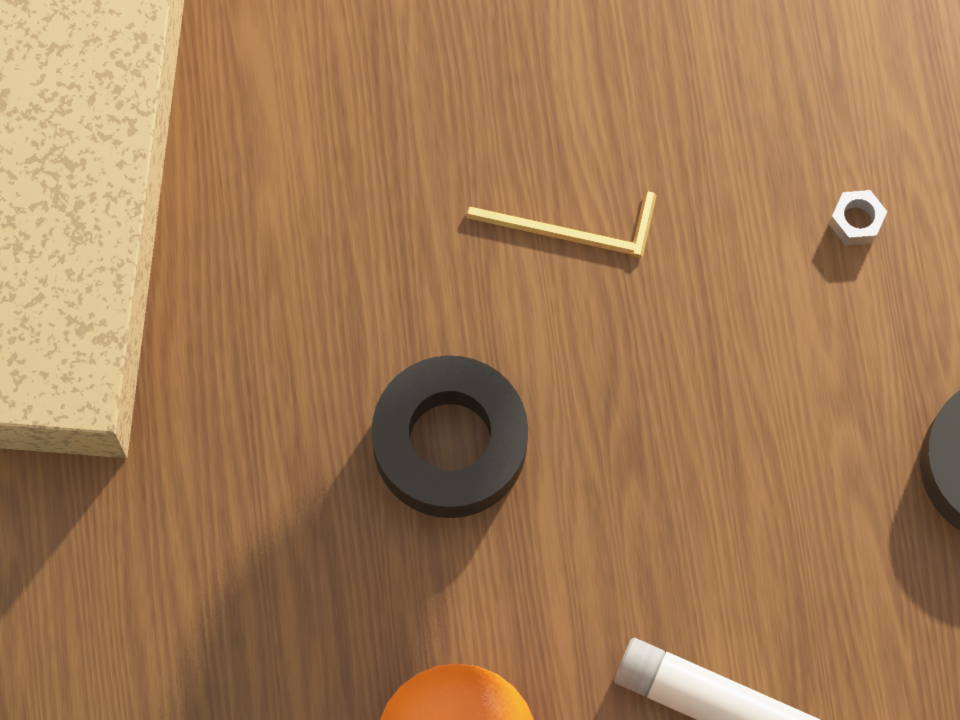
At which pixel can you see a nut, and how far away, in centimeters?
(865,204), 102.6 centimeters

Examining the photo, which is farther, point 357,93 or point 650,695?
point 357,93

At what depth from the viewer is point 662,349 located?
1.014 m

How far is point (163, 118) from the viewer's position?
1.023 meters

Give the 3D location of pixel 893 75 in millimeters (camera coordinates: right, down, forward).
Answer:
(171, -118, 1050)

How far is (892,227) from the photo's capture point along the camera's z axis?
1030mm

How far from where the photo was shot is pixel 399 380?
3.246 ft

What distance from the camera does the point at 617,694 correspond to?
3.193ft

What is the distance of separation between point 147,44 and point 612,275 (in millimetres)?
208

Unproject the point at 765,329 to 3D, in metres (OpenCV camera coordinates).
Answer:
(0.115, -0.012, 1.017)

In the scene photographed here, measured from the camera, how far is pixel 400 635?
0.979m

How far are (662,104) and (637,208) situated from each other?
0.047 m

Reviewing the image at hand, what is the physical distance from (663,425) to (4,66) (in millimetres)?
298

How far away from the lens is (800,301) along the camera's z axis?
3.348 feet

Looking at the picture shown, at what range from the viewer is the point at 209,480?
99.6 cm

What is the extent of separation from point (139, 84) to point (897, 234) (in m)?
0.311

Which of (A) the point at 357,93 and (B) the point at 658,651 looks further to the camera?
(A) the point at 357,93
